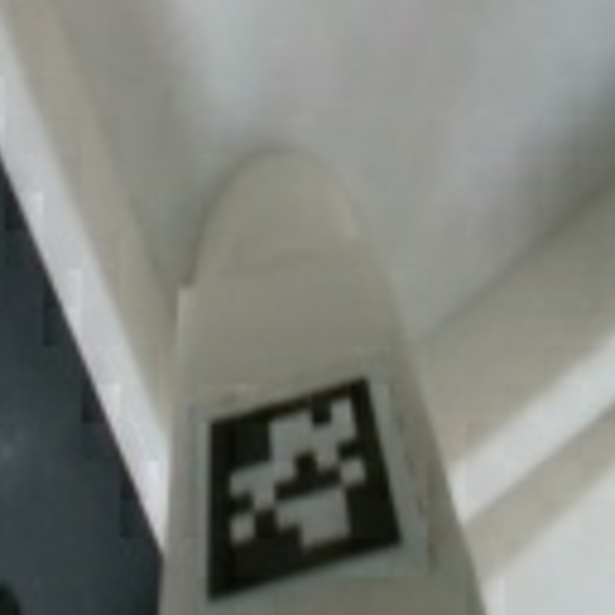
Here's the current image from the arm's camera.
Operator: Depth estimate for the spot at pixel column 391, row 276, please. I need it in cm.
Robot: 15 cm.
Operator: From where the camera stands, is the spot at pixel column 564, row 132 or the spot at pixel column 40, row 21 closer?
Robot: The spot at pixel column 40, row 21.
Operator: From the camera, how far is the spot at pixel column 40, row 458? I need it in cm.
Robot: 15 cm.
Operator: I'd like the distance from the camera to the spot at pixel column 141, row 84. I need it in cm.
Robot: 13 cm.
Operator: How far does the camera sit from the spot at pixel column 7, row 218? I need it in cm.
Robot: 14 cm.
